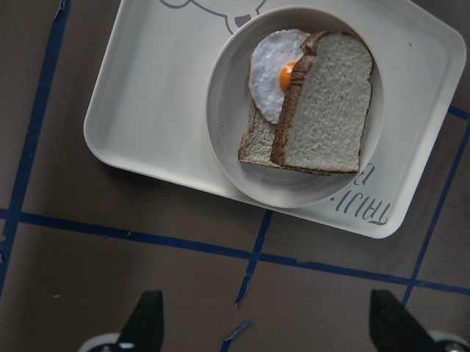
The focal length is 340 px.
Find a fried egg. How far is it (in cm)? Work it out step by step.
Pixel: (275, 56)
Opposite edges: (257, 107), (286, 30)
Apparent size = sqrt((286 - 257)^2 + (107 - 30)^2) = 82 px
True size ≈ 7.4 cm
Depth = focal length * true size / apparent size = 340 * 7.4 / 82 = 30.7 cm
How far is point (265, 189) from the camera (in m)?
0.368
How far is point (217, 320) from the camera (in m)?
0.383
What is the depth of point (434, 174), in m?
0.444
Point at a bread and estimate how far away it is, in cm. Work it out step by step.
Pixel: (325, 106)
Opposite edges: (313, 172), (336, 31)
Apparent size = sqrt((336 - 313)^2 + (172 - 31)^2) = 143 px
True size ≈ 12.3 cm
Depth = focal length * true size / apparent size = 340 * 12.3 / 143 = 29.2 cm
